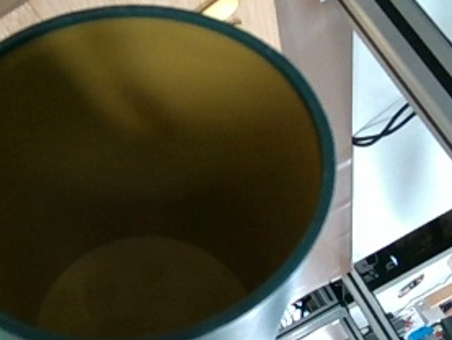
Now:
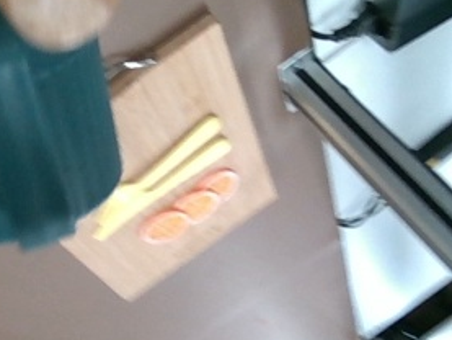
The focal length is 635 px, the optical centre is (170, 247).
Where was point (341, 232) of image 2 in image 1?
[354, 151]
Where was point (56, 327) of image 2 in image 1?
hidden
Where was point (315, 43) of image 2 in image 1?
out of view
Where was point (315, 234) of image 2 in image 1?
hidden
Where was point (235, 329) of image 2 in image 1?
hidden
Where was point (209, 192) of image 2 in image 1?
hidden
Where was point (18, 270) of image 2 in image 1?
out of view
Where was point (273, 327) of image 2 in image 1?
hidden
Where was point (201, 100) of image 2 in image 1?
out of view
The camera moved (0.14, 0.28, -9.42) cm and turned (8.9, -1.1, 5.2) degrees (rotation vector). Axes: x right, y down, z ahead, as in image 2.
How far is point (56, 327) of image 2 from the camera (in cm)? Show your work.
Same point in image 1: hidden, so can't triangulate
Estimated depth ~ 81.9 cm
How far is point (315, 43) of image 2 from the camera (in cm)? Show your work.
Same point in image 1: out of view, so can't triangulate
Estimated depth ~ 66.2 cm
